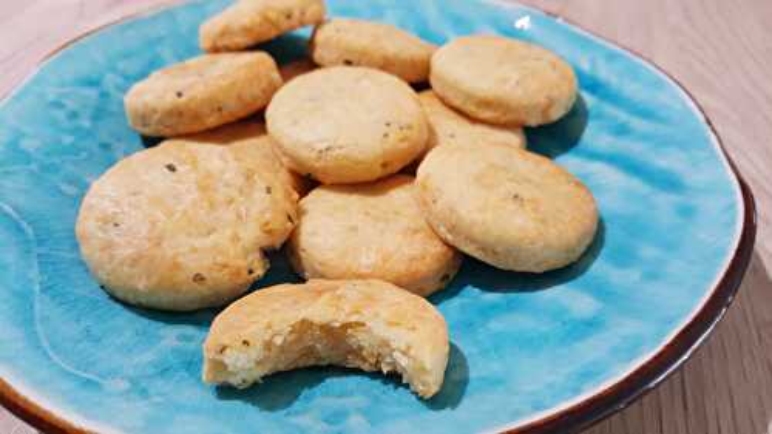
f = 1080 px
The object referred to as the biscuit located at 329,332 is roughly 49 mm long.
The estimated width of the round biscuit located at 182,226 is 50 mm.
